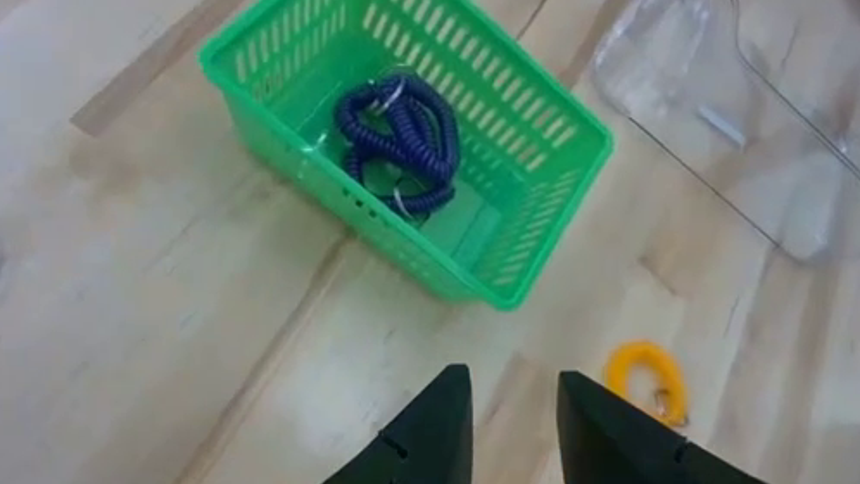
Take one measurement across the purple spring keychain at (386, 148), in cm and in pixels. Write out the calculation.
Real size ≈ 5.8 cm
Edges: (346, 156), (456, 135)
Size in the image = √((456 - 346)² + (156 - 135)²) = 112 px
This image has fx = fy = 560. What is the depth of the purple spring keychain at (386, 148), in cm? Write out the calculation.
Distance from the camera = focal length × real size / size in the image = 560 × 5.8 / 112 = 29.0 cm
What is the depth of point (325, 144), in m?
0.29
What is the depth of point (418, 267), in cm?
26.6
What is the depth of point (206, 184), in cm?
26.4
